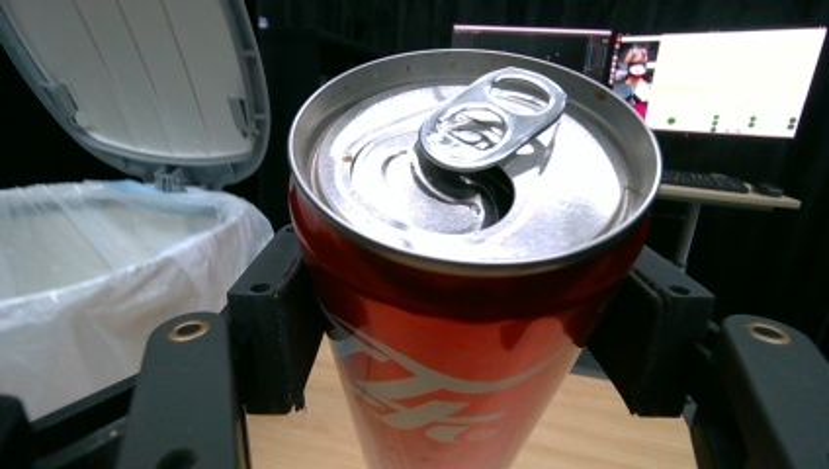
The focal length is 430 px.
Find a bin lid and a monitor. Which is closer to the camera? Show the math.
Bin lid: at (141, 73), depth: about 29.2 cm
Monitor: at (720, 83), depth: about 148.9 cm
Compare the depths: 29.2 < 148.9
Closer: bin lid
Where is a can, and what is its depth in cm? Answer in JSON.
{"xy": [431, 186], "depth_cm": 7.7}
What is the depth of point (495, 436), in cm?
9.0
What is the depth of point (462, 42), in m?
1.800
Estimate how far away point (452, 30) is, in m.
1.950
